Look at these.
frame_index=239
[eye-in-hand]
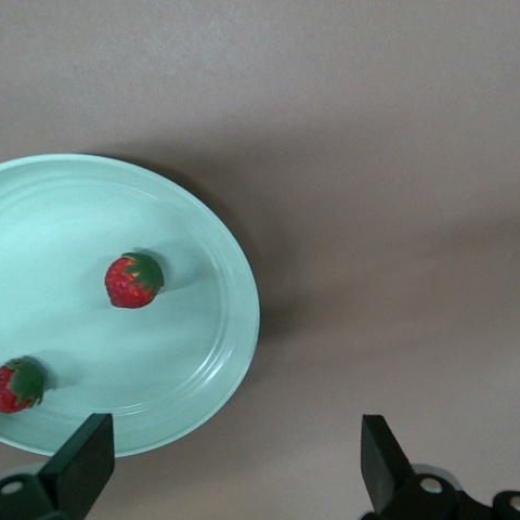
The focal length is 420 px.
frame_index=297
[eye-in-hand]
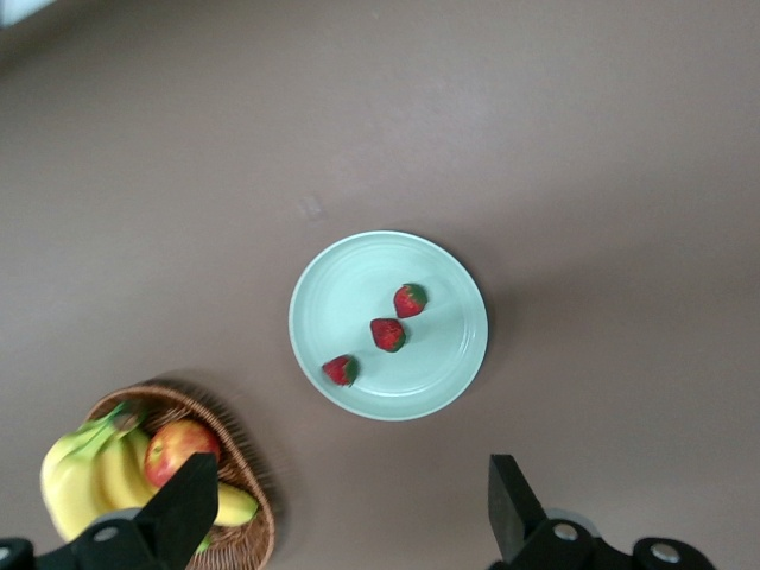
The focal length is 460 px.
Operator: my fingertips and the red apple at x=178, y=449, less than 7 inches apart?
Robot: No.
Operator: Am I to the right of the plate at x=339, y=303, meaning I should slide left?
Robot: Yes.
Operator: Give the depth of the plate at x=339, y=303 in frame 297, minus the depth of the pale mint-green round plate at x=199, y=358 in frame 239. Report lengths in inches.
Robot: 8 inches.
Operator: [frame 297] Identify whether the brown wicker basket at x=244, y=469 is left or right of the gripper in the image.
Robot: Left.
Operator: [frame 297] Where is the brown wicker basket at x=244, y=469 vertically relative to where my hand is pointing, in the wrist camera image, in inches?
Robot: Down: 7 inches.
